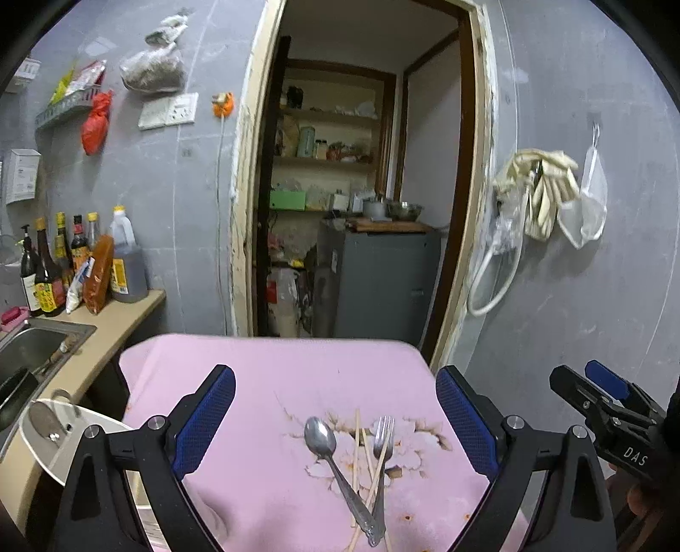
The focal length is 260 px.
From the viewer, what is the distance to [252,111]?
1.690 feet

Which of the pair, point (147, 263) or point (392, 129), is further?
point (392, 129)

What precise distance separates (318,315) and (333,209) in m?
0.78

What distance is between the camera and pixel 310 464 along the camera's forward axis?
258 mm

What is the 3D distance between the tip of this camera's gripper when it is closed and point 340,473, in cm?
20.1

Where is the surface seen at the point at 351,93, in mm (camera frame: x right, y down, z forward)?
(123, -1593, 1597)

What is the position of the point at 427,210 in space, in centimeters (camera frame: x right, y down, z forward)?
(49.5, -46.6, 130.7)

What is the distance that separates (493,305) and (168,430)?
865 millimetres

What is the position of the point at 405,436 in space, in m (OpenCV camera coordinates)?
(0.092, 0.188, 0.305)

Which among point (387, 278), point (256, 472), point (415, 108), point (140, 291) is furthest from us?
point (415, 108)

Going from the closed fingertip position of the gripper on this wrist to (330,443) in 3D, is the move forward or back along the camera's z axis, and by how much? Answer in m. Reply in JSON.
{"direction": "forward", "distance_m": 0.153}

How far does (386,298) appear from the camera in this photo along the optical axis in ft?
3.90

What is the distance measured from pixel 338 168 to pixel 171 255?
1.57m

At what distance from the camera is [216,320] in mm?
697

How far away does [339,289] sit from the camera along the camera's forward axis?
3.661 feet

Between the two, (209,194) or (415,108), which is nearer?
(209,194)

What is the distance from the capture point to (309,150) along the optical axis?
65.77 inches

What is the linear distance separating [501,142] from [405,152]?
1.06 meters

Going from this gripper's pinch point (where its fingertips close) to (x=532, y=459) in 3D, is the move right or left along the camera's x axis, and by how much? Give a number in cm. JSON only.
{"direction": "right", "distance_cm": 5.5}

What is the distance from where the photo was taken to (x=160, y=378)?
0.31 meters

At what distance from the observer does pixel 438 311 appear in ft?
3.07

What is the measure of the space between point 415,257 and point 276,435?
1023 mm

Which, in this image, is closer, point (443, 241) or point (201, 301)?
point (201, 301)

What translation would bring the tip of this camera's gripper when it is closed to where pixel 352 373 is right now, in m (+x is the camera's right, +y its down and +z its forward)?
(0.027, 0.092, 0.284)

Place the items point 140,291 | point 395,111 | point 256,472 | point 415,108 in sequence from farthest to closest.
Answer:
point 395,111, point 415,108, point 140,291, point 256,472

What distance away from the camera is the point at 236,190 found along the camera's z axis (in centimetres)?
58.9

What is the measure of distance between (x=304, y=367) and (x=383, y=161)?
1740 mm
